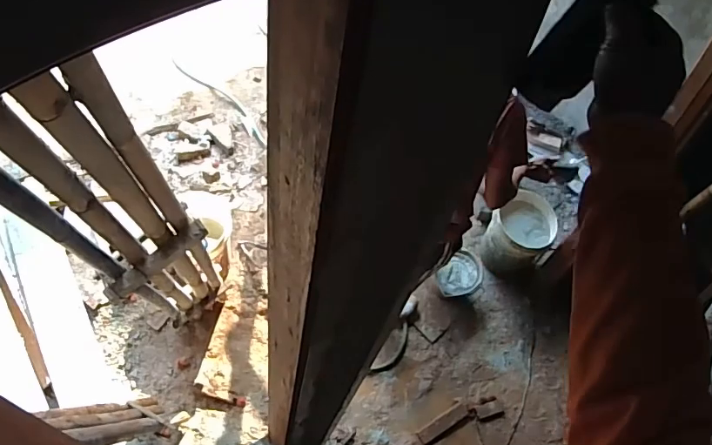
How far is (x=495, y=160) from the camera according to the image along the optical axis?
1.434 meters

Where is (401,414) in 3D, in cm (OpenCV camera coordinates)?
(21.0, 82.0, 219.9)

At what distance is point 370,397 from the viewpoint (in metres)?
2.236

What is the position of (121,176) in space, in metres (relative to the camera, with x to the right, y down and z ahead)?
(-0.410, -0.088, 0.880)

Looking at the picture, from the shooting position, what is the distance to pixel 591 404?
0.967ft

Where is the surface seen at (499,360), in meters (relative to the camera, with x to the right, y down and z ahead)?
(0.693, 0.638, 2.419)

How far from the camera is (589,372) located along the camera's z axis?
304mm

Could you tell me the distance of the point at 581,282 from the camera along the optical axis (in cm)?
33.4

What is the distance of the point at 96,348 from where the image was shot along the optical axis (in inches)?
83.95

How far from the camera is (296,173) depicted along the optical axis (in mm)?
412

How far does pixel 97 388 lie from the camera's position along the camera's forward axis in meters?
2.033

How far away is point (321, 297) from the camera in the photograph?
53.3 cm
